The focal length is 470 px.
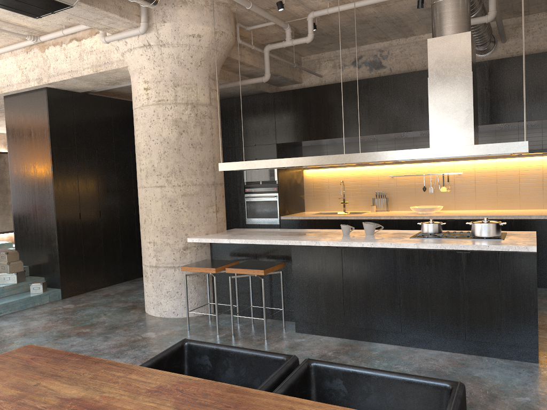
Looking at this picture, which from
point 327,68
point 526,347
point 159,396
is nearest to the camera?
point 159,396

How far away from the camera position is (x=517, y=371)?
12.0ft

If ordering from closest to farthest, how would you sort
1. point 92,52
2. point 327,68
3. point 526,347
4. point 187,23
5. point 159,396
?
point 159,396, point 526,347, point 187,23, point 92,52, point 327,68

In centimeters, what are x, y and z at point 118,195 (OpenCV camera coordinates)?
(-254, -16, 774)

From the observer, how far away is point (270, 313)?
535 cm

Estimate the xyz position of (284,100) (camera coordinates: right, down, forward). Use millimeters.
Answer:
(188, -1720, 7762)

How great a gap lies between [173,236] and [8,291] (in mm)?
2739

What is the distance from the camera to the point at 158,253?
560 centimetres

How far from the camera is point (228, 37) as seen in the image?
5702 mm

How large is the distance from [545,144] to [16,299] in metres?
7.68

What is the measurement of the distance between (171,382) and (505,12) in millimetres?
6992

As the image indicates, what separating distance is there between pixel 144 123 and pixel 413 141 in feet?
14.6

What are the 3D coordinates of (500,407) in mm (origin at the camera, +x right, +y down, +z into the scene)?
(1499, 1337, 3123)

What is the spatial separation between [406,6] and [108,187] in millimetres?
5162

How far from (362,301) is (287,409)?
9.54ft

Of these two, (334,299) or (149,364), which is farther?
(334,299)

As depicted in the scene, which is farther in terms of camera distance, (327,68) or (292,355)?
(327,68)

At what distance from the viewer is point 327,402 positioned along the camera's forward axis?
6.93ft

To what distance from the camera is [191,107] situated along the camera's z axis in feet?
18.1

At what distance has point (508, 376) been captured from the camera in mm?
3584

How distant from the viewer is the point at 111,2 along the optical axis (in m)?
4.78

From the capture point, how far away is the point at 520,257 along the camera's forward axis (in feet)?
12.5

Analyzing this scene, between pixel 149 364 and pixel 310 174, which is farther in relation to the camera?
pixel 310 174
